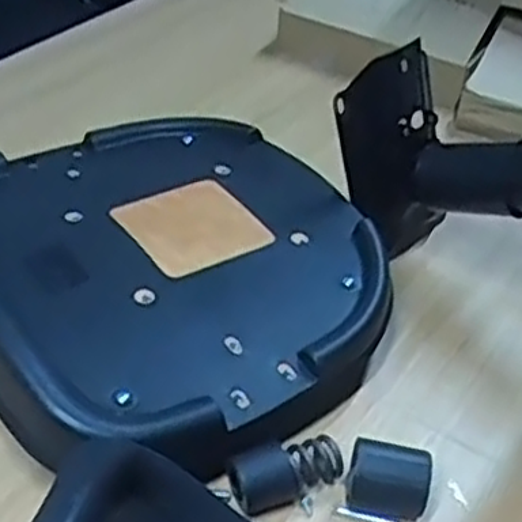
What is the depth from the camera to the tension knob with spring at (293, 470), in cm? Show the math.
Edges: (231, 490), (341, 452)
Actual size across the line of sight ≈ 9.7 cm
Apparent size = √((341 − 231)² + (490 − 452)²) = 116 px
Focal length ≈ 880 px
Distance from the camera = focal length × actual size / apparent size = 880 × 9.7 / 116 = 73.6 cm
